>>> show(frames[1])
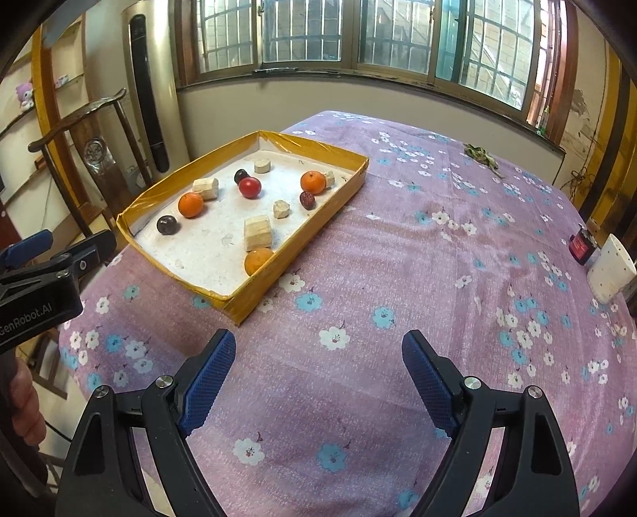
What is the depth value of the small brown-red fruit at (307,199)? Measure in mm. 310
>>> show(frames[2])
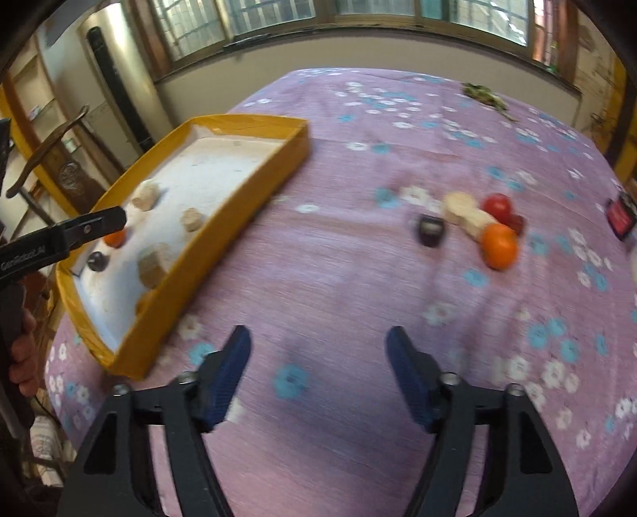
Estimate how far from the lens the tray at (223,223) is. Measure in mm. 187
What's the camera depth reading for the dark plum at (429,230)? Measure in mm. 169
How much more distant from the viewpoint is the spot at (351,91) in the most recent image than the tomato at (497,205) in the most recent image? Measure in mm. 210
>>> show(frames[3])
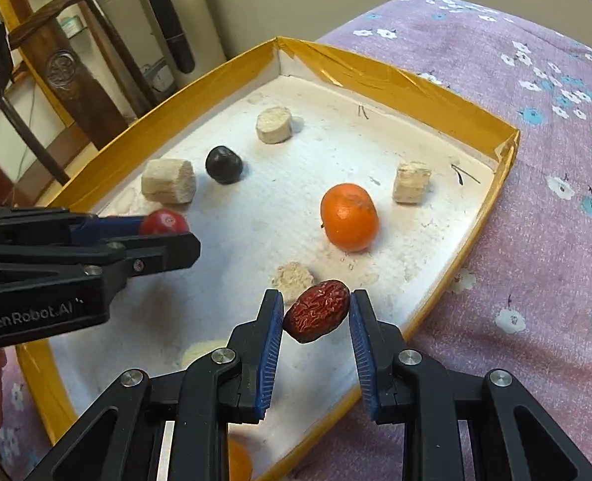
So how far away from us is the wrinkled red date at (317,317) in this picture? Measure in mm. 115
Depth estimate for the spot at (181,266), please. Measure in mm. 144
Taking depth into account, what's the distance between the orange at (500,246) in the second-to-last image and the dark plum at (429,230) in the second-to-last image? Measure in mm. 57
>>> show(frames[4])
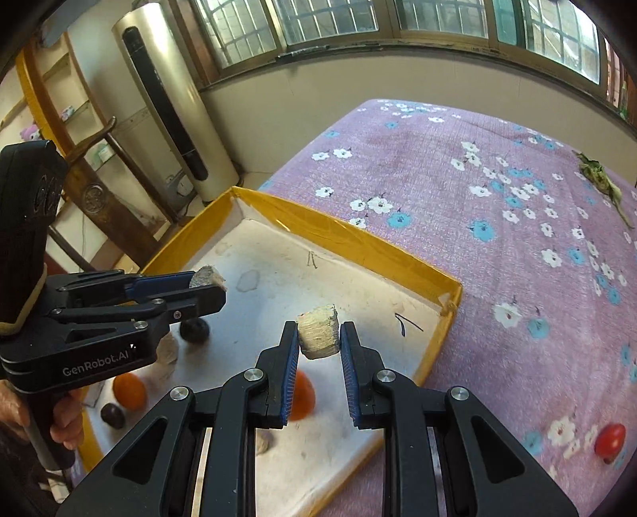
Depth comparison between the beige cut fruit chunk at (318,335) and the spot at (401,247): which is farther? spot at (401,247)
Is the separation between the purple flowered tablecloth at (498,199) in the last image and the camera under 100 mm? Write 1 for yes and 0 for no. 0
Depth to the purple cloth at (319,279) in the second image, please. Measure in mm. 179
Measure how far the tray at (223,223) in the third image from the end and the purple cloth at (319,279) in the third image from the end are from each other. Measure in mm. 90
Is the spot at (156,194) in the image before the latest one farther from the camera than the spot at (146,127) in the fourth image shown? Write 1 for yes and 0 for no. 0
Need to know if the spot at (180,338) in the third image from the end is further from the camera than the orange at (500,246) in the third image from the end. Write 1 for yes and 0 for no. 1
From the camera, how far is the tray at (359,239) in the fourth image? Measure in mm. 171
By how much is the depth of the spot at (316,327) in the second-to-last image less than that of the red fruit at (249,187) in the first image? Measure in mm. 199
